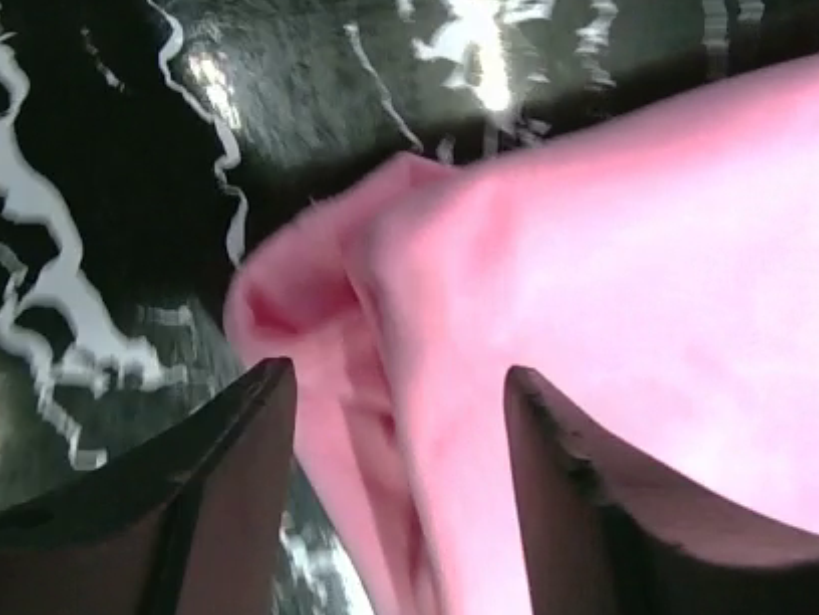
Laterally, the pink cloth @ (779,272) lies away from the gripper tips by 103 mm right.
The forward offset of the pink cloth from the gripper's fingertips along the gripper's pointing direction is 59 mm.
